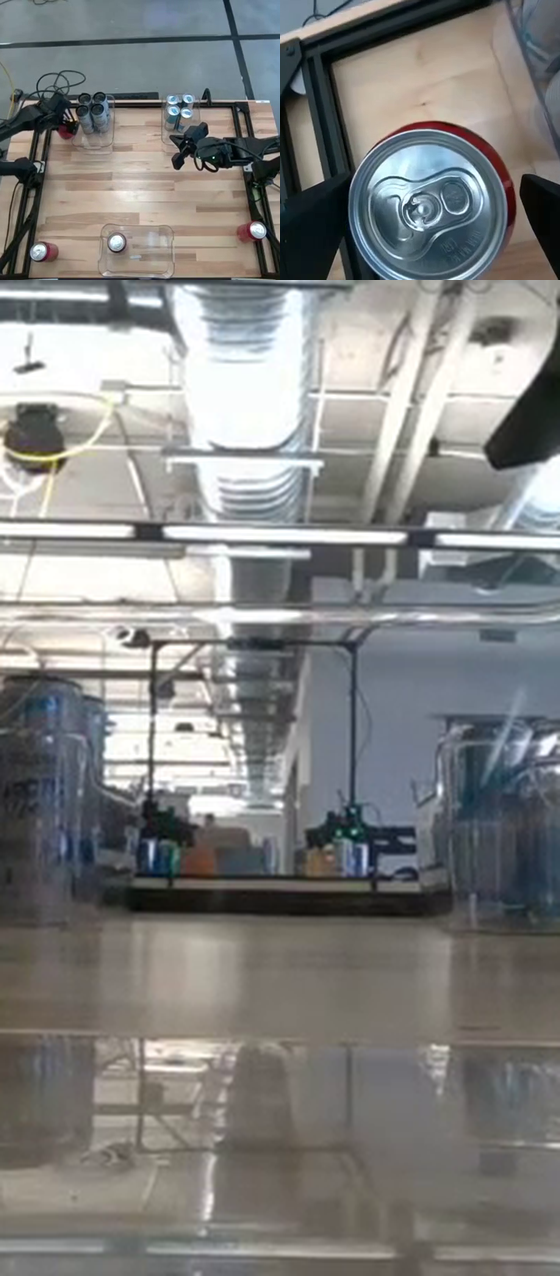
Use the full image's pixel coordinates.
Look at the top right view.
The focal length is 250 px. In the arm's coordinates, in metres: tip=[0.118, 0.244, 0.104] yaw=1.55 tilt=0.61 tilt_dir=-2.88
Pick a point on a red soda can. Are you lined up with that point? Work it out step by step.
Red soda can: pixel (428, 210)
Where the gripper would land if lowered vertically: (438, 186)
Error right in the picture ~ -0.001 m
Error up in the picture ~ -0.009 m
Picture right, in the arm's axes = (cos(yaw), sin(yaw)) = (cos(1.55), sin(1.55)) = (0.021, 1.000)
Picture up, in the arm's axes = (-sin(yaw), cos(yaw)) = (-1.000, 0.021)
Move = error right * picture right + error up * picture up = -0.001 * (0.021, 1.000) + (-0.009) * (-1.000, 0.021) = (0.009, -0.001) m
New position = tip + move = (0.118, 0.244) + (0.009, -0.001) = (0.127, 0.243) m
Length of the move = sqrt(0.009**2 + (-0.001)**2) = 0.009 m
Lined up (within 0.02 m)? 0.009 < 0.02, so yes
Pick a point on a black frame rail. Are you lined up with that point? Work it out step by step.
Black frame rail: pixel (320, 116)
Where the gripper would land if lowered vertically: (438, 186)
Error right in the picture ~ -0.107 m
Error up in the picture ~ 0.064 m
Picture right, in the arm's axes = (cos(yaw), sin(yaw)) = (cos(1.55), sin(1.55)) = (0.021, 1.000)
Picture up, in the arm's axes = (-sin(yaw), cos(yaw)) = (-1.000, 0.021)
Move = error right * picture right + error up * picture up = -0.107 * (0.021, 1.000) + 0.064 * (-1.000, 0.021) = (-0.066, -0.106) m
New position = tip + move = (0.118, 0.244) + (-0.066, -0.106) = (0.052, 0.138) m
Length of the move = sqrt((-0.066)**2 + (-0.106)**2) = 0.125 m
Lined up (within 0.02 m)? 0.125 >= 0.02, so no
